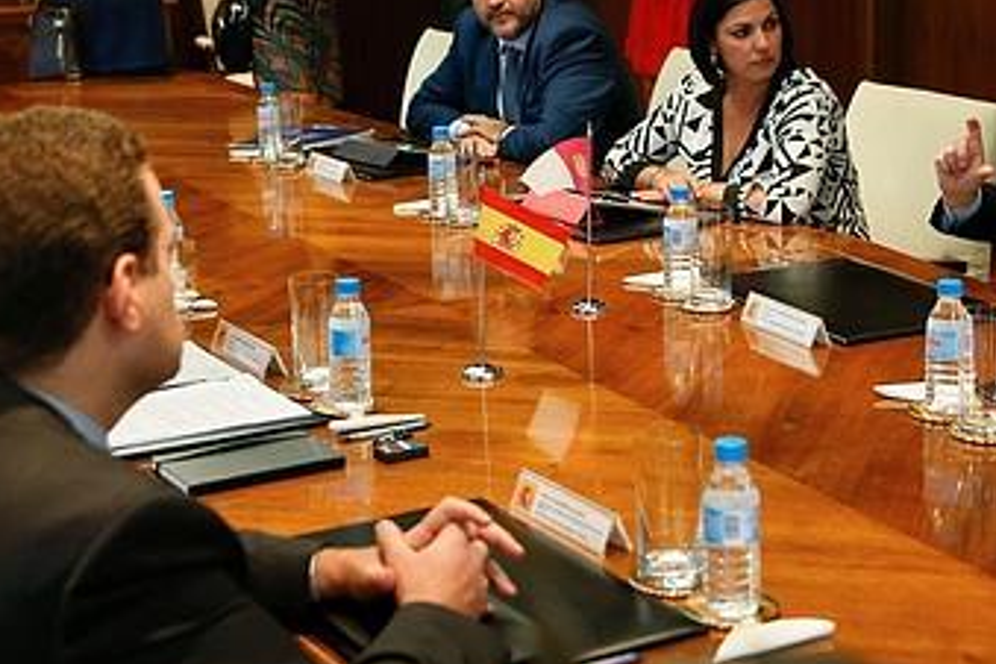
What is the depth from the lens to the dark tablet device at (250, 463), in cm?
235.9
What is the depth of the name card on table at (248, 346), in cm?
282.4
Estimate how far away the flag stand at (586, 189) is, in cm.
311.5
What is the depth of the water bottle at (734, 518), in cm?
187.2
